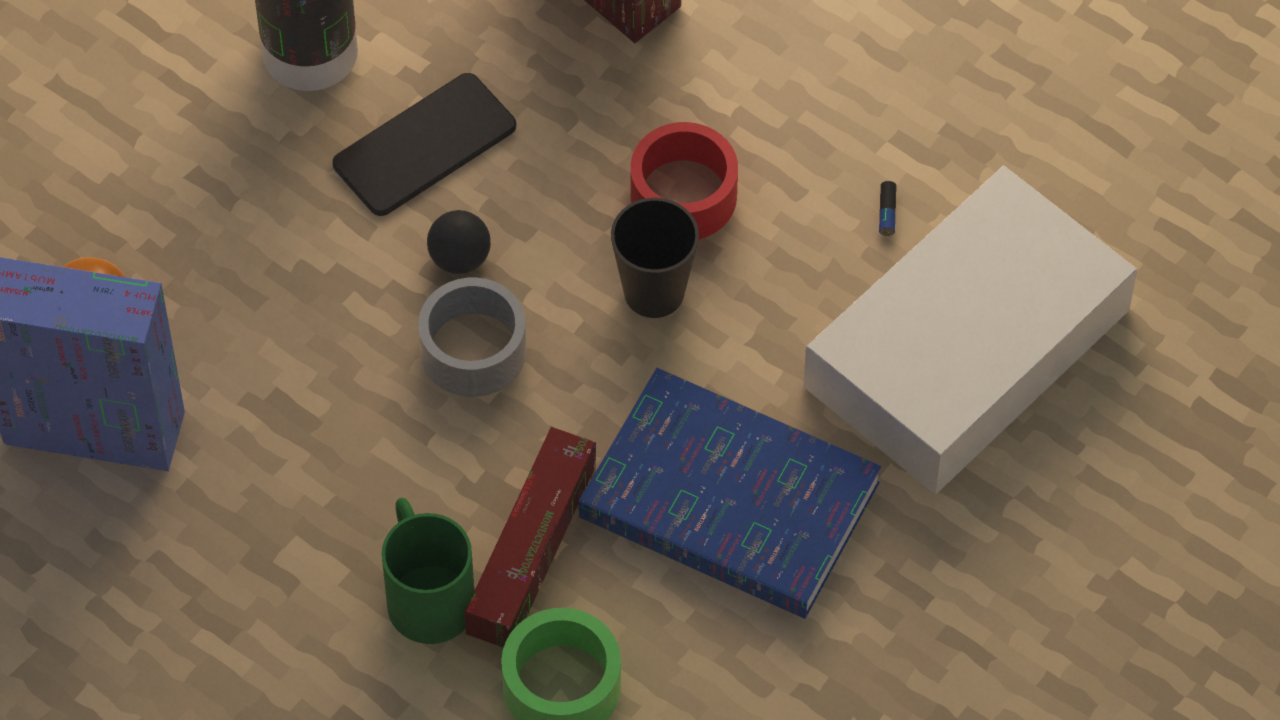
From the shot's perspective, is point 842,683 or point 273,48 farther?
point 273,48

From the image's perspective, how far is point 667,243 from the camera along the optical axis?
12.453ft

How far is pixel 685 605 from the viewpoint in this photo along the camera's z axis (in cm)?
366.1

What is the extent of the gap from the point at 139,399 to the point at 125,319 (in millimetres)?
99

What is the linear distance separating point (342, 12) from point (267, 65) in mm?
114

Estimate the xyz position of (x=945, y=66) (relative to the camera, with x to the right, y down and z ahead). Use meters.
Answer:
(0.280, -0.269, 3.940)

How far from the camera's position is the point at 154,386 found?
3606mm

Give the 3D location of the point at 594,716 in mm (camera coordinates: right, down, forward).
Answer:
(-38, 297, 3579)

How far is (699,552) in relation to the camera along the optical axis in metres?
3.653

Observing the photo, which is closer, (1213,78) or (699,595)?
(699,595)

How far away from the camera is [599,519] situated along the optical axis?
12.100 feet

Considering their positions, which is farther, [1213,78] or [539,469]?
[1213,78]

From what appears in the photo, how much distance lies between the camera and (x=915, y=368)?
3696 millimetres

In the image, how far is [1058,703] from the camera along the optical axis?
361.5 cm

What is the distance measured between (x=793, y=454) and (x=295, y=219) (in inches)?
20.14

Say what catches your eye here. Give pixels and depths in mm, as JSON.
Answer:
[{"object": "battery", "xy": [887, 208], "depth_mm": 3845}, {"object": "phone", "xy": [424, 144], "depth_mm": 3886}]

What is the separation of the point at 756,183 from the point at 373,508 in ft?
1.550

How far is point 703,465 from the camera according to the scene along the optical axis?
369.6 cm
